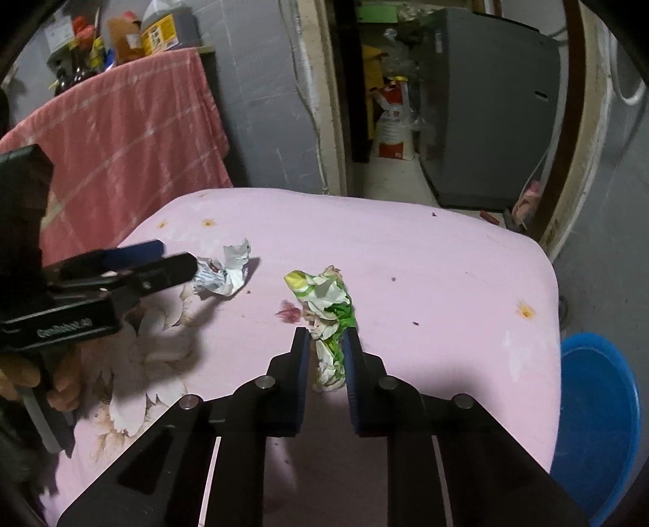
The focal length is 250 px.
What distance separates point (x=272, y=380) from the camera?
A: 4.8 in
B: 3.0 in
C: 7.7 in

B

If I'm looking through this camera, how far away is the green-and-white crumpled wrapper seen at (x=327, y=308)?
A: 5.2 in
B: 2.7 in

A

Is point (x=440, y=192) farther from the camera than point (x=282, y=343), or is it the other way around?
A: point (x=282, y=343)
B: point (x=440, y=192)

B

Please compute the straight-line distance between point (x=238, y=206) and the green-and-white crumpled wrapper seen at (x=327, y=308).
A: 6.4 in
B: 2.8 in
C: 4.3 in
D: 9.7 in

A

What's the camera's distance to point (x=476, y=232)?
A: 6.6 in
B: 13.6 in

A

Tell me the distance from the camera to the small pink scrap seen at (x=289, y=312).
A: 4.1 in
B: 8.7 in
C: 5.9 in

C

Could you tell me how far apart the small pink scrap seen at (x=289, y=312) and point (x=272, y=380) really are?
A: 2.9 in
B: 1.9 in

A

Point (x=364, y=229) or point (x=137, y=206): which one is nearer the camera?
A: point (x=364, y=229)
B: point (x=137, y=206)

A

